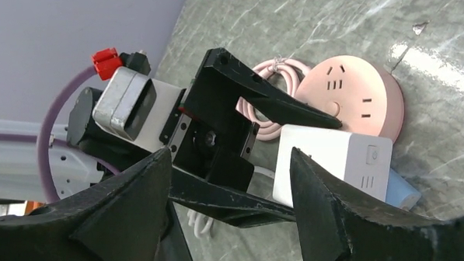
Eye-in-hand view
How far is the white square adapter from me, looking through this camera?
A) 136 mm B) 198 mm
B
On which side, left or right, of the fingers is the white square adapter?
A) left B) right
B
